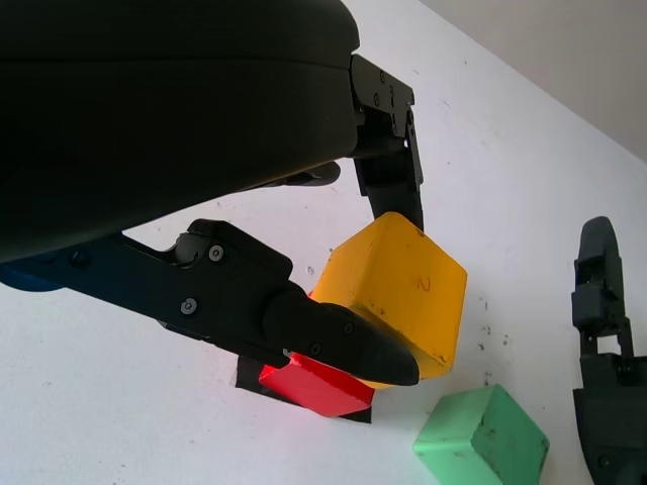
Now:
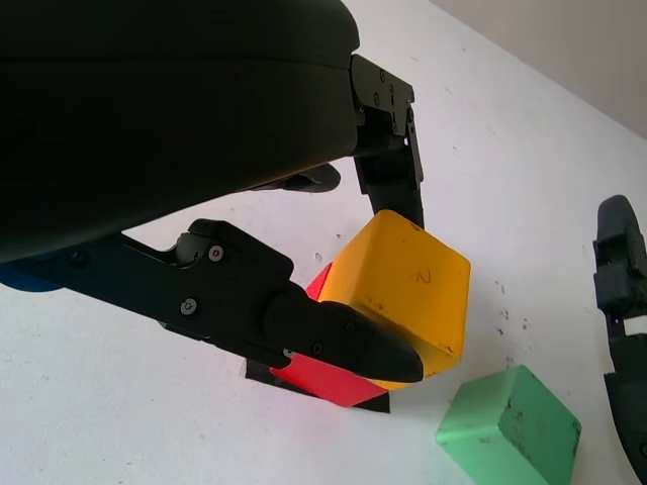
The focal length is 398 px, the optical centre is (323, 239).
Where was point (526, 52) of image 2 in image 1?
[526, 66]
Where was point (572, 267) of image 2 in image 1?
[555, 284]
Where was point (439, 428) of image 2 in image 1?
[417, 439]
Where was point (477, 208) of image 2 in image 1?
[467, 224]
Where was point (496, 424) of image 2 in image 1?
[469, 440]
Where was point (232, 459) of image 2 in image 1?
[220, 464]
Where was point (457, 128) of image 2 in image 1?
[453, 143]
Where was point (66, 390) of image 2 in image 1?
[65, 395]
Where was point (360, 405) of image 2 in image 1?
[343, 416]
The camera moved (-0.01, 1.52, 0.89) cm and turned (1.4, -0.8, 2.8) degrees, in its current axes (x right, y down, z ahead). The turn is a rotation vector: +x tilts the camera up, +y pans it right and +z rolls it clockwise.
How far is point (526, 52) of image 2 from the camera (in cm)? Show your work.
In image 1: (526, 66)
Lens distortion: small
Without the rotation = (526, 66) rotated by (-1.4, 0.8, -2.8) degrees = (522, 67)
Disparity in y = 67 - 52 = 15 px
Pixels from centre = 67 - 239 = -172 px
Depth = (focal length * move down - pixels from centre * move ahead) / disparity = (398 * 1.52 - (-172) * 0.89) / 15 = (604.96 - (-153.08)) / 15 = 758.04 / 15 = 50.5 cm
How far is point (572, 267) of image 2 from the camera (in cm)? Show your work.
In image 1: (555, 284)
Lens distortion: small
Without the rotation = (555, 284) rotated by (-1.4, 0.8, -2.8) degrees = (565, 283)
Disparity in y = 283 - 267 = 16 px
Pixels from centre = 283 - 239 = 44 px
Depth = (focal length * move down - pixels from centre * move ahead) / disparity = (398 * 1.52 - 44 * 0.89) / 16 = (604.96 - 39.16) / 16 = 565.8 / 16 = 35.4 cm
